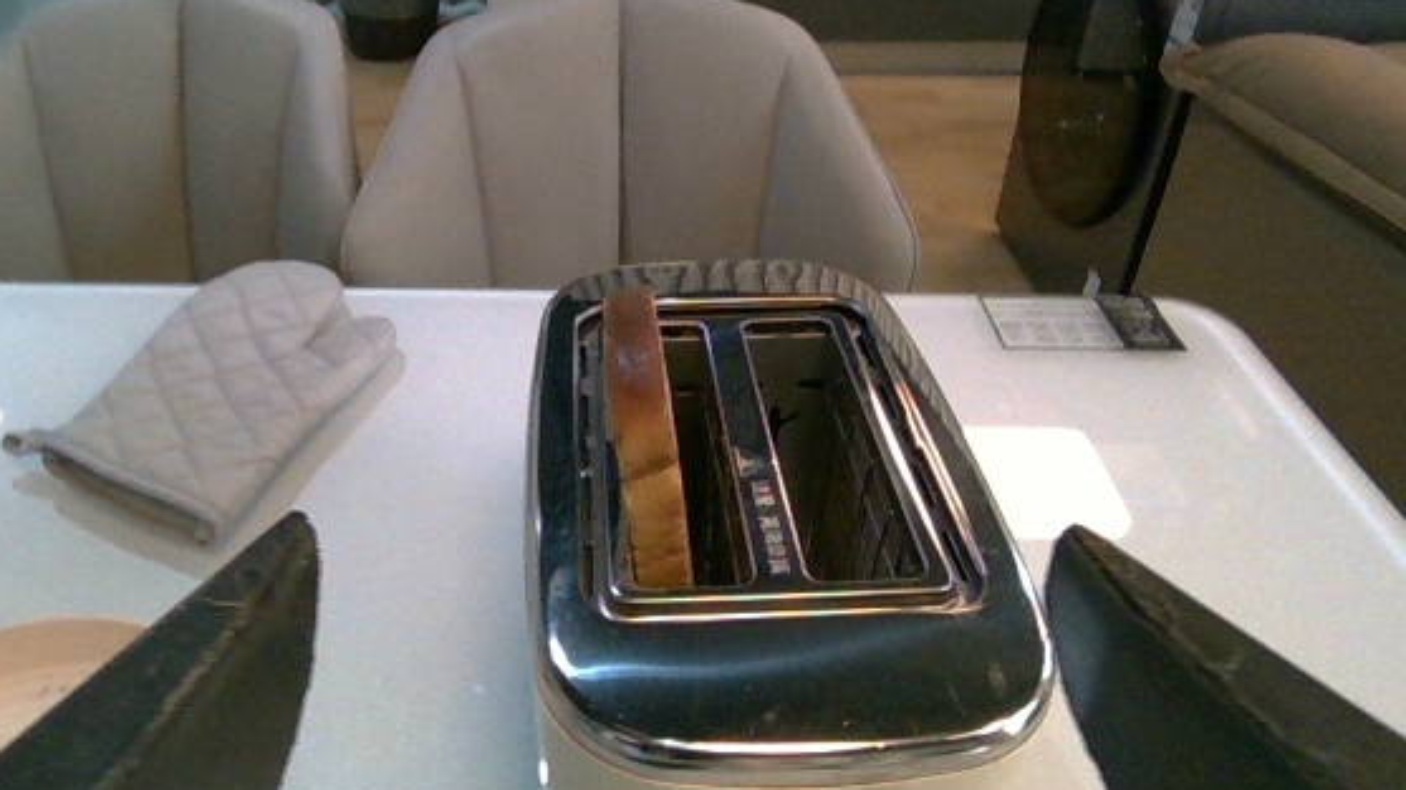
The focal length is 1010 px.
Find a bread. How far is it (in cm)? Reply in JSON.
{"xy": [634, 354], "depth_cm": 33.7}
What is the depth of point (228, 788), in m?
0.080
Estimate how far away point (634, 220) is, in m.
0.957
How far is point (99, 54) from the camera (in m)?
0.988
